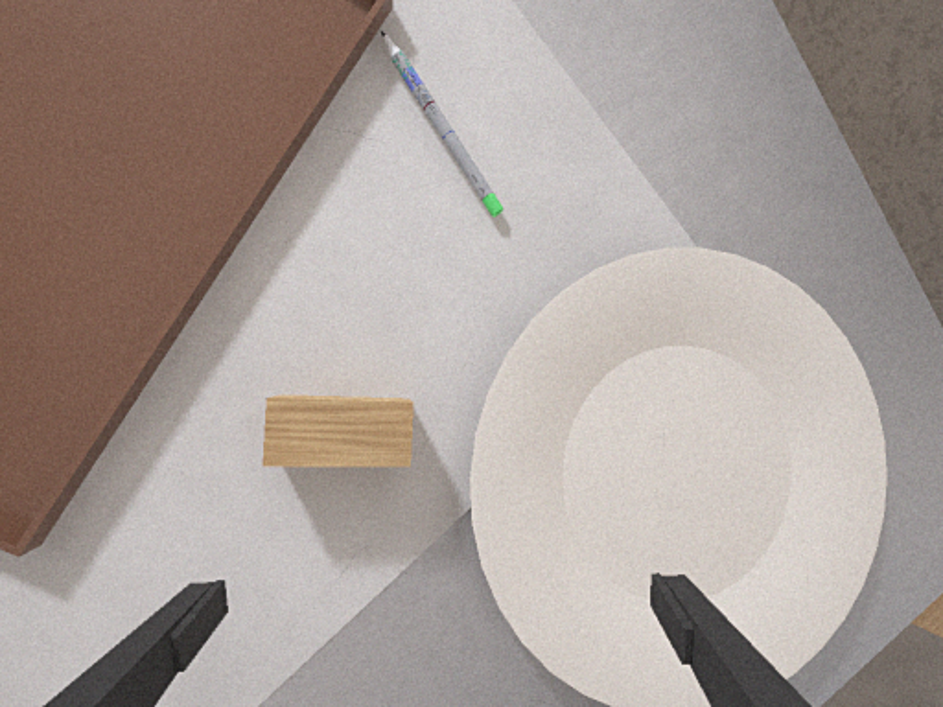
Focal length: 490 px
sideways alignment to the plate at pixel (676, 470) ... 122 millimetres right.
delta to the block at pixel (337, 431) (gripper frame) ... 50 millimetres left / 9 millimetres up / 97 millimetres forward.
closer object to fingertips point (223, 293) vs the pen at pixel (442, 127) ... Point (223, 293).
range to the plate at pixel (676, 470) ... 275 millimetres.
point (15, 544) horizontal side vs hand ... Left.
